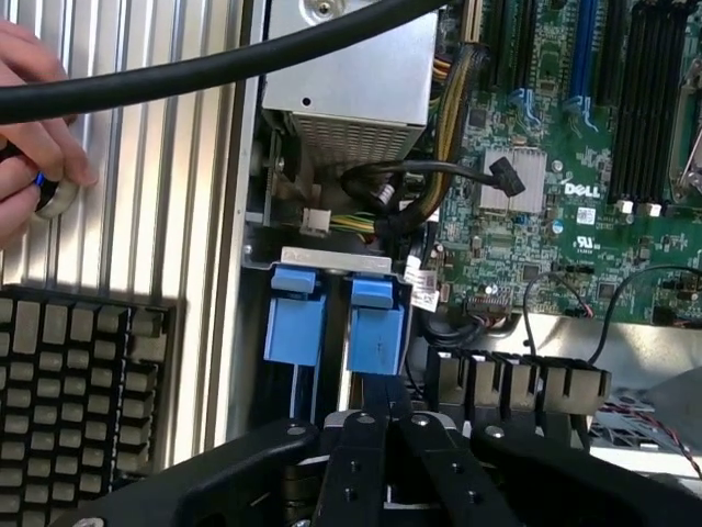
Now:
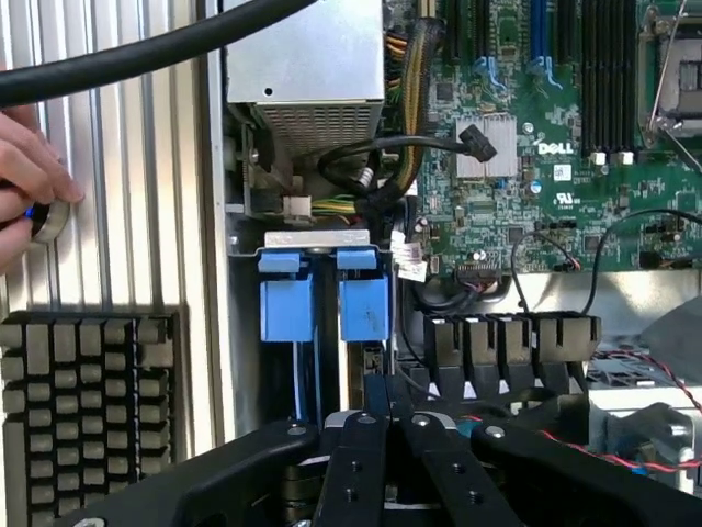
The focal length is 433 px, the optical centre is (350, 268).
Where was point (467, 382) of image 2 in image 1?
[467, 422]
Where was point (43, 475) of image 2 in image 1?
[13, 458]
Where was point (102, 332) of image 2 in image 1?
[95, 318]
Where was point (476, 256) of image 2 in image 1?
[488, 289]
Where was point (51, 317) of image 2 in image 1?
[44, 296]
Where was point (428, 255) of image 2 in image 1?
[439, 282]
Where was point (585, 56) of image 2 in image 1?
[623, 101]
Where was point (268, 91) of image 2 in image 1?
[306, 101]
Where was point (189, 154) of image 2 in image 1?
[208, 146]
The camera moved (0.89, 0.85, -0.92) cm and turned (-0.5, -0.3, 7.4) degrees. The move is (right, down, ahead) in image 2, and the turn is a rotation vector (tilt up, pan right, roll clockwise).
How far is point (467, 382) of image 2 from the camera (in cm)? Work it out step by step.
In image 1: (467, 422)
Lens distortion: small
With the camera's turn undone = (467, 422) rotated by (0.5, 0.3, -7.4) degrees = (488, 402)
Disparity in x = 488 - 467 = 21 px
Pixels from centre = 488 - 350 = 138 px
Depth = (focal length * move right - pixels from centre * move ahead) / disparity = (433 * 0.89 - 138 * (-0.92)) / 21 = (385.37 - (-126.96)) / 21 = 512.33 / 21 = 24.4 cm
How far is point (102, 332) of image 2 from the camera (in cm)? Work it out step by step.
In image 1: (95, 318)
Lens distortion: small
With the camera's turn undone = (95, 318) rotated by (0.5, 0.3, -7.4) degrees = (107, 346)
Disparity in y = 346 - 332 = 14 px
Pixels from centre = 346 - 268 = 78 px
Depth = (focal length * move down - pixels from centre * move ahead) / disparity = (433 * 0.85 - 78 * (-0.92)) / 14 = (368.05 - (-71.76)) / 14 = 439.81 / 14 = 31.4 cm
